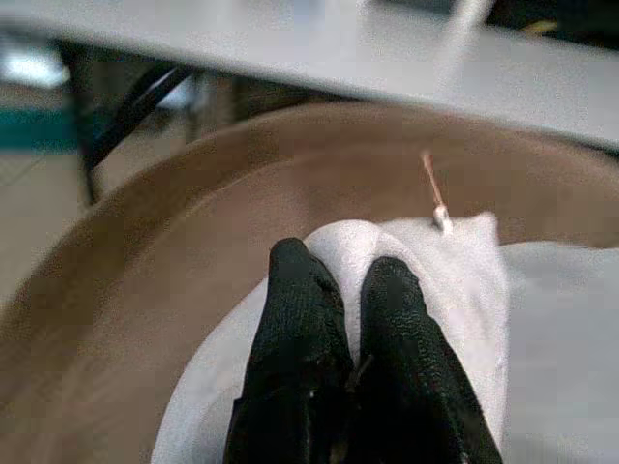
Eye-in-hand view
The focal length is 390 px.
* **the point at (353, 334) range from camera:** 7.0 centimetres
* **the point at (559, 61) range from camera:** 89.5 centimetres
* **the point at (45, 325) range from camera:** 27.4 centimetres
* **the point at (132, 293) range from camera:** 30.6 centimetres
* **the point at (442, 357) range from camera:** 6.0 centimetres
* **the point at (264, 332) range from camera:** 6.5 centimetres
